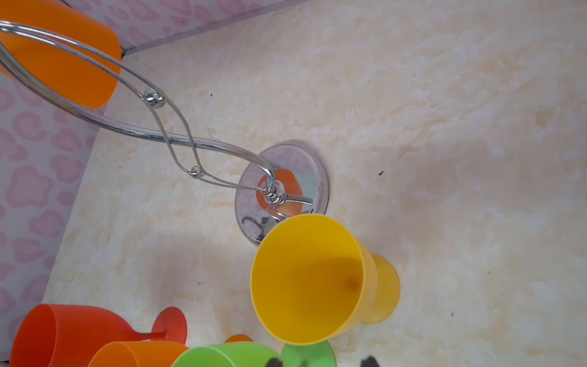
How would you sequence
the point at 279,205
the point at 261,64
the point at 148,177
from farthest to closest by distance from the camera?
the point at 148,177 → the point at 261,64 → the point at 279,205

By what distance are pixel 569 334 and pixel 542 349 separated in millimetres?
25

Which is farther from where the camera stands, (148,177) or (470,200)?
(148,177)

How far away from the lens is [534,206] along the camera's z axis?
26.8 cm

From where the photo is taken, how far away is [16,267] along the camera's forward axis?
681 mm

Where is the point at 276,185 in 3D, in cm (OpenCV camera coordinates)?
(-2.2, 0.5, 39.8)

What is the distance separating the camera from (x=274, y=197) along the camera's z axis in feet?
1.29

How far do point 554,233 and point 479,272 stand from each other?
0.08 meters

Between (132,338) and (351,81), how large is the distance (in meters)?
0.45

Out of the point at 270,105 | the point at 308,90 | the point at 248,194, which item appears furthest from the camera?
the point at 270,105

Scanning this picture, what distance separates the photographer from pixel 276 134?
468 mm

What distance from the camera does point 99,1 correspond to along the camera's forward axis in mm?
709

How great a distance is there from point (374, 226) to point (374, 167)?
0.236 feet

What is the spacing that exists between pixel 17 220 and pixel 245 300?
618mm

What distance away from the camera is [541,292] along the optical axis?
243mm

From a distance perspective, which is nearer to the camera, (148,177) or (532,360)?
(532,360)

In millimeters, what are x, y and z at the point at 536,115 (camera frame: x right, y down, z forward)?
(261, -68, 294)

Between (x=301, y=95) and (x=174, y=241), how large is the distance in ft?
1.02

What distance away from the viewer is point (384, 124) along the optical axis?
0.38 meters

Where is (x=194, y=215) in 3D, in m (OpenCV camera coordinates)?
(-0.163, 0.053, 0.498)

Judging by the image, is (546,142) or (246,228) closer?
(546,142)

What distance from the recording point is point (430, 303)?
284 mm

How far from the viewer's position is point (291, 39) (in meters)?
0.52
